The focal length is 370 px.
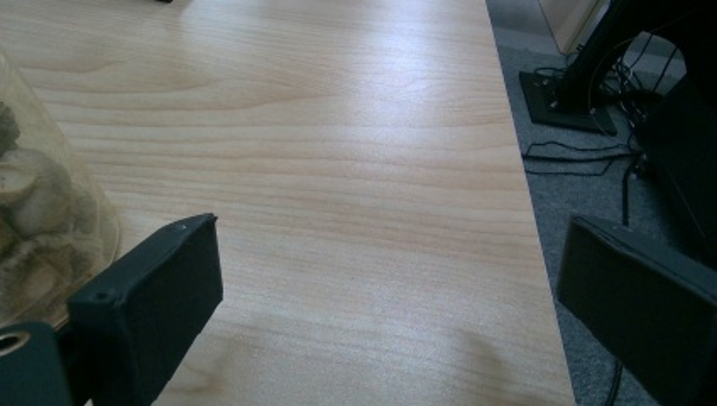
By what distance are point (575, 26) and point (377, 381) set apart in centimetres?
192.6

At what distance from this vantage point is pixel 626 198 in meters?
1.11

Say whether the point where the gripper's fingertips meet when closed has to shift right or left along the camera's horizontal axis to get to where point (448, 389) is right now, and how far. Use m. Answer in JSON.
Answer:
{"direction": "right", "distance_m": 0.017}

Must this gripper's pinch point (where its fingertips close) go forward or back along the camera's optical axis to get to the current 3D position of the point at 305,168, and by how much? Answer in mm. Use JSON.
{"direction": "forward", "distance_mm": 37}

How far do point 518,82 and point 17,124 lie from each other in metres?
1.60

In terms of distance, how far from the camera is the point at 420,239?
0.14 m

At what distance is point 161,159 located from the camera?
5.71 inches

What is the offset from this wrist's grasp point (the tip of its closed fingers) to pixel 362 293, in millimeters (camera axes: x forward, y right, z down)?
(7, -7, 23)

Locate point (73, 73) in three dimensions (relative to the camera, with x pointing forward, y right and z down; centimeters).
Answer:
(17.1, -13.4, -6.1)

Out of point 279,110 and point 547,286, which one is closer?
point 547,286

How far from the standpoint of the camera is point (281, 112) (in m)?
0.17

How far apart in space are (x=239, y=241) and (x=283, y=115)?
67 mm

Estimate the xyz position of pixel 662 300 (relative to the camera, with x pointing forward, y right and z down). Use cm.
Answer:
(6.6, 5.5, 1.8)

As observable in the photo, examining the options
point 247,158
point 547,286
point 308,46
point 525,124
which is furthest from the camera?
point 525,124

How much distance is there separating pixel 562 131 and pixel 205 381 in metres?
1.43

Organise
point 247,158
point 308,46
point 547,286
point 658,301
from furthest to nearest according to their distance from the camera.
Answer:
point 308,46 → point 247,158 → point 547,286 → point 658,301

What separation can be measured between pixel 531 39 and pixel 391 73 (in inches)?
70.96

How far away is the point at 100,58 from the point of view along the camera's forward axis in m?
0.18

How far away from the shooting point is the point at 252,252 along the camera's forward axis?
12.4 cm

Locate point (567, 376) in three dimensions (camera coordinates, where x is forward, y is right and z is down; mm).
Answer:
(110, 63, 52)

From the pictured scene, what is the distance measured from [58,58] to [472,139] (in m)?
0.20

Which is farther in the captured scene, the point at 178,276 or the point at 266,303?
the point at 266,303

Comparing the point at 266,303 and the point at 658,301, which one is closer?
the point at 658,301

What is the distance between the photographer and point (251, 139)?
6.18 inches

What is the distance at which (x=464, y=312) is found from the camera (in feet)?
0.39

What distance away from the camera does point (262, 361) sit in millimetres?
104

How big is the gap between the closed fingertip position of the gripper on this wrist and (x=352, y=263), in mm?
22
